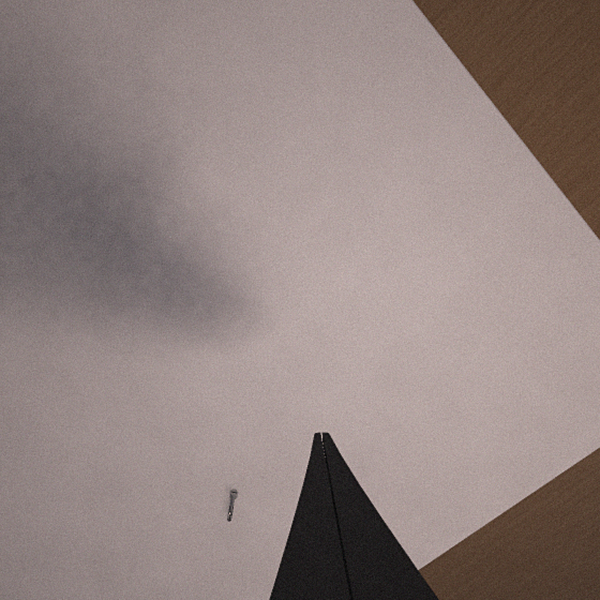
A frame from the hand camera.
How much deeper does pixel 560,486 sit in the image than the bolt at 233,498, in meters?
1.048 meters

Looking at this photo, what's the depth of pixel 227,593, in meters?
0.308 meters

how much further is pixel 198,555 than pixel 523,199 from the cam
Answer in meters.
0.086 meters

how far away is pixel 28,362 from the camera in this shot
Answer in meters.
0.247 meters

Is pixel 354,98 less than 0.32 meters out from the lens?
Yes

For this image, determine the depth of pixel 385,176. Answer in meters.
0.207 meters

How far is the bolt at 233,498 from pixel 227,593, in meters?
0.129 meters

